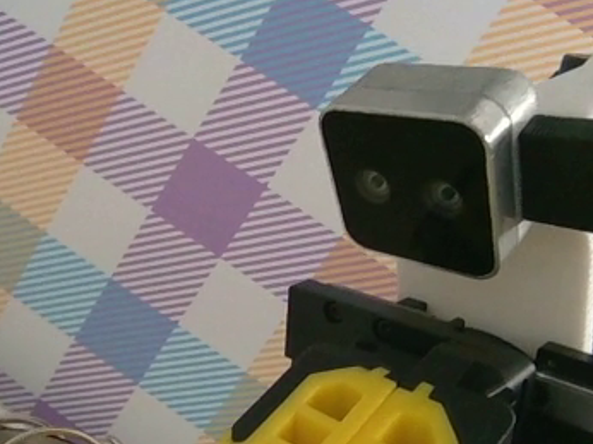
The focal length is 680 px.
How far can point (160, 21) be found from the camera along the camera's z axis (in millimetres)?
654

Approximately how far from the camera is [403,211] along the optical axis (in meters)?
0.159

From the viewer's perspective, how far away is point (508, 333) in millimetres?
178

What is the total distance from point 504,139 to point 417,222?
0.093 ft

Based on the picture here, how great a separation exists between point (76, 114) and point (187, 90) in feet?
0.398

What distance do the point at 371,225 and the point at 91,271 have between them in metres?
0.589

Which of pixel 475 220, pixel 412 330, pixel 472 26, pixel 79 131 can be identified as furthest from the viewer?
pixel 79 131

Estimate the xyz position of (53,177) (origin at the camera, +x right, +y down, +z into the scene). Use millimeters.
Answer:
(-257, -47, 693)

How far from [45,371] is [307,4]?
48.0 centimetres

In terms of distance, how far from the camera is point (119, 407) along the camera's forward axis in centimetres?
72.5

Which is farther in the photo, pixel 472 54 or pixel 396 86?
pixel 472 54

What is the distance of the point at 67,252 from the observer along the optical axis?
70.4 centimetres

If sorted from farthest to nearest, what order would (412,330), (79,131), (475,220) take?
(79,131) > (412,330) > (475,220)

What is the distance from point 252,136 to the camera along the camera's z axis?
66.2 centimetres

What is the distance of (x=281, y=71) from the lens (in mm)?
649

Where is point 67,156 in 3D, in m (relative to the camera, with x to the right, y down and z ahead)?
(-0.240, -0.068, 0.687)

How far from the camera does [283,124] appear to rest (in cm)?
65.7

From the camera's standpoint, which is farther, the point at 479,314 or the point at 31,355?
the point at 31,355

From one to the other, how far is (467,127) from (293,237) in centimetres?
53.9

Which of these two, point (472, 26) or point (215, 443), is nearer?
point (472, 26)

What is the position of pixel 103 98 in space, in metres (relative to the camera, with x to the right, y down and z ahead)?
(-0.196, -0.125, 0.673)

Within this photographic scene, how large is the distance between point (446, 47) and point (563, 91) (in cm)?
49.9

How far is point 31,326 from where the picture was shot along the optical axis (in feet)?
2.373
